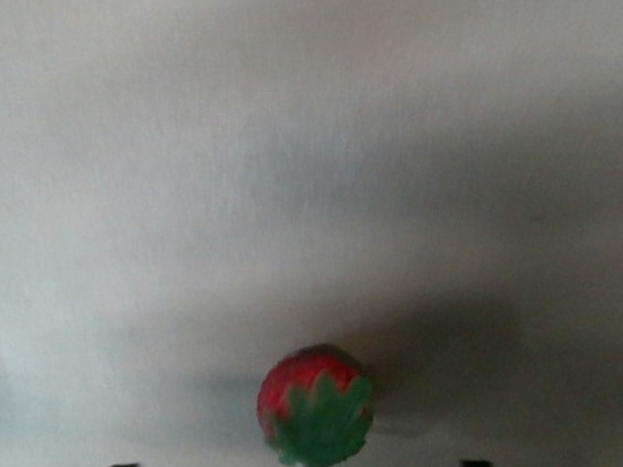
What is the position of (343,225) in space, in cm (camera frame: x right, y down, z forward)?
(0.9, -0.2, 16.5)

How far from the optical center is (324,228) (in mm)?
169

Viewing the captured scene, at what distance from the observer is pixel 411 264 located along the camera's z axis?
157 mm

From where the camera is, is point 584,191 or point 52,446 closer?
point 584,191

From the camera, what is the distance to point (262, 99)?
0.168 meters

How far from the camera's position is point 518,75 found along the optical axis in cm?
12.9

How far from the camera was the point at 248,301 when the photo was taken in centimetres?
19.3

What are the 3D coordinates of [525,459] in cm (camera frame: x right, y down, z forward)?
(5.4, 5.7, 15.3)

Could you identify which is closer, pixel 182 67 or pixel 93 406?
pixel 182 67

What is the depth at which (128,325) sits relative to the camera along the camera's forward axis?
233 mm

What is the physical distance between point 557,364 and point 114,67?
6.03 inches

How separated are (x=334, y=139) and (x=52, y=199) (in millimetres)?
128

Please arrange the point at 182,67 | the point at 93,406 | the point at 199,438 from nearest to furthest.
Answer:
1. the point at 182,67
2. the point at 199,438
3. the point at 93,406

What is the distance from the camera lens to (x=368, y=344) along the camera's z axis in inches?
6.76

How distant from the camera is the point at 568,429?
0.144 m

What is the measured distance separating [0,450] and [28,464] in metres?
0.026

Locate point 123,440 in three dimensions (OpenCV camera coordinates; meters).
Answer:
(-0.077, 0.085, 0.258)

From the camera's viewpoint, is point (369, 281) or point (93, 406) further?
point (93, 406)

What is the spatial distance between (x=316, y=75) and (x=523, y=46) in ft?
0.169

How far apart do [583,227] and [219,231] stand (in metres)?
0.106

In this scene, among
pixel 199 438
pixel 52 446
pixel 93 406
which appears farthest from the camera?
pixel 52 446

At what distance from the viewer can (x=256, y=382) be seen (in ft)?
0.663

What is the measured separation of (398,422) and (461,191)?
70 millimetres
